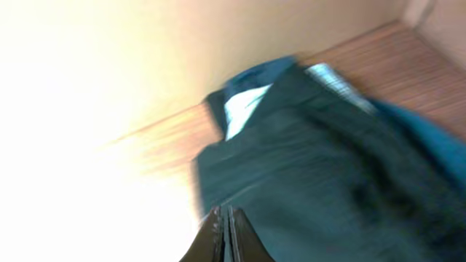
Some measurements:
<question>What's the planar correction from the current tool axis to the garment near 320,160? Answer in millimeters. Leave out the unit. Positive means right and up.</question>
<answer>(103, -74)</answer>
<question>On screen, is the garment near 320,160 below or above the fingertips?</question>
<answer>above</answer>
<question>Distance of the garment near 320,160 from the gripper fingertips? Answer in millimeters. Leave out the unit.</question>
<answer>206</answer>
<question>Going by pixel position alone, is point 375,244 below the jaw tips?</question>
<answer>yes</answer>
